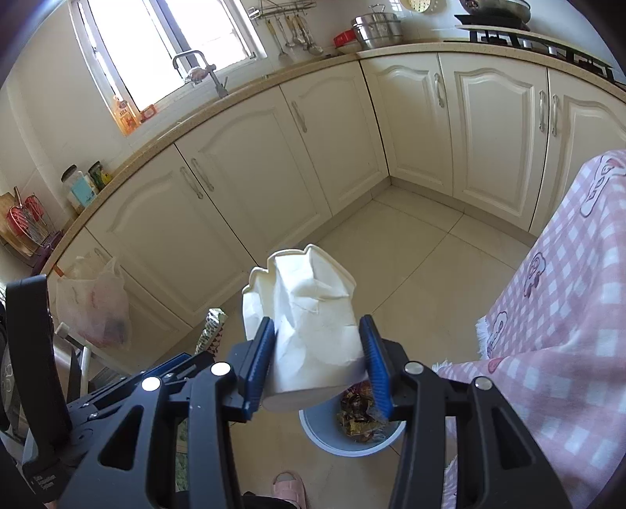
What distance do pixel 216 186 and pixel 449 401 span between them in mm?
869

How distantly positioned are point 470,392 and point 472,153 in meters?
0.997

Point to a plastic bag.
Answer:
(93, 309)

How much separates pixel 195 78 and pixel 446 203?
1.389 m

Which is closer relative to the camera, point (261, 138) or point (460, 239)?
point (261, 138)

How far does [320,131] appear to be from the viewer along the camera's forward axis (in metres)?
0.893

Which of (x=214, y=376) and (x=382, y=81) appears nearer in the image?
(x=214, y=376)

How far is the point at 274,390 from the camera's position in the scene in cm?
8.9

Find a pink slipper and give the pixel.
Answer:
(289,486)

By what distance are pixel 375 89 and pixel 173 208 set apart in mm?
986

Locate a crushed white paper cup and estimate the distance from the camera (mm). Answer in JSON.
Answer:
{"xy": [308, 313], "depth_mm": 104}

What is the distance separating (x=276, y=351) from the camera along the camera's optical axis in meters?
0.100

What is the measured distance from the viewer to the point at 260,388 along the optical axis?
0.082 meters

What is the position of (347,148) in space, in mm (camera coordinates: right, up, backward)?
(146, 518, -1011)

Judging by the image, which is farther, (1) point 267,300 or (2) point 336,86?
(2) point 336,86

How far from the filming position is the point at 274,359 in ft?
0.323

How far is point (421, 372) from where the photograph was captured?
2.84 inches

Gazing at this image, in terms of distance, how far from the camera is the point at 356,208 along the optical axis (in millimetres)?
1233

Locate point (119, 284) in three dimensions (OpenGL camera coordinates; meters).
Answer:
(-0.678, -0.078, -0.631)

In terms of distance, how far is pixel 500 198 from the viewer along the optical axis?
0.742 m
